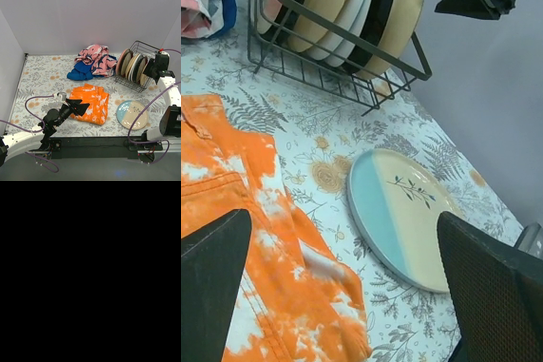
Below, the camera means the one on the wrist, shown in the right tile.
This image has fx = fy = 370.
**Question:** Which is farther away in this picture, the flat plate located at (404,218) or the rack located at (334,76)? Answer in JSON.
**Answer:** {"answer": "rack"}

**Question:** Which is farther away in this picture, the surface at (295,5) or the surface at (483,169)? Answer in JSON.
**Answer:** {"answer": "surface at (483,169)"}

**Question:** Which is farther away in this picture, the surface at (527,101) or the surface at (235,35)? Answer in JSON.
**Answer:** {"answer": "surface at (527,101)"}

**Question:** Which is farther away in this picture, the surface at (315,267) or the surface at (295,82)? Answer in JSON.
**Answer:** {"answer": "surface at (295,82)"}

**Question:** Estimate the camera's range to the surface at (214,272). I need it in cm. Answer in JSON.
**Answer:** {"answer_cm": 11.2}

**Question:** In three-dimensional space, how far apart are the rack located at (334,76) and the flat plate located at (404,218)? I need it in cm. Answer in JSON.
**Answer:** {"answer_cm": 26.1}

